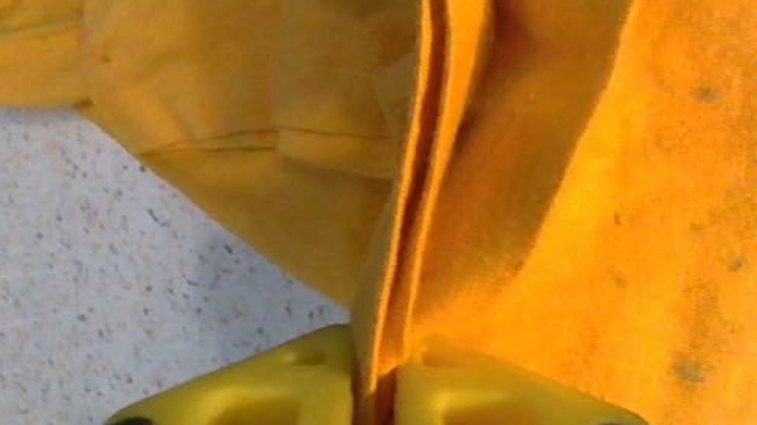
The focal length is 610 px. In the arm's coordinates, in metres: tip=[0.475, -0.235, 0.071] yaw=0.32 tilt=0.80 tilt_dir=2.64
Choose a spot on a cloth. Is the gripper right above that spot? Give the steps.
Cloth: at (329, 28)
Where the gripper would land: (511, 306)
Gap right in the image ≈ -0.036 m
Gap up in the image ≈ 0.064 m
Image right, in the arm's axes = (cos(yaw), sin(yaw)) = (cos(0.32), sin(0.32)) = (0.949, 0.315)
Image up, in the arm's axes = (-sin(yaw), cos(yaw)) = (-0.315, 0.949)
Move = gap right * image right + gap up * image up = -0.036 * (0.949, 0.315) + 0.064 * (-0.315, 0.949) = (-0.054, 0.049) m
Goal = tip + move = (0.475, -0.235) + (-0.054, 0.049) = (0.421, -0.186) m
Length of the move = sqrt((-0.054)^2 + 0.049^2) = 0.073 m
Lined up (within 0.02 m)? 0.073 >= 0.02, so no
